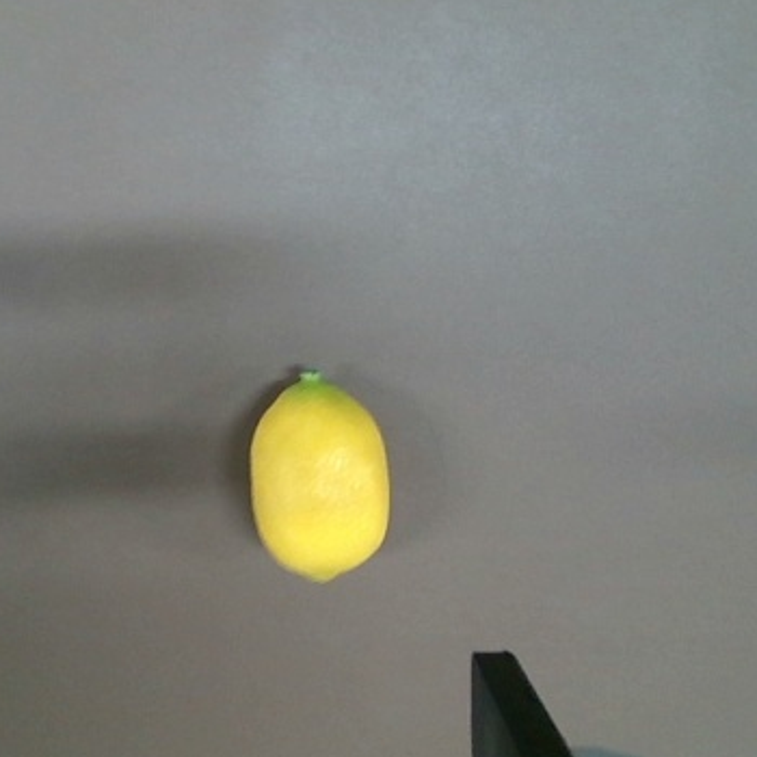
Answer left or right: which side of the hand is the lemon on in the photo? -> Right.
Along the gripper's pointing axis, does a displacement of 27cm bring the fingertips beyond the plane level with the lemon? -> Yes.
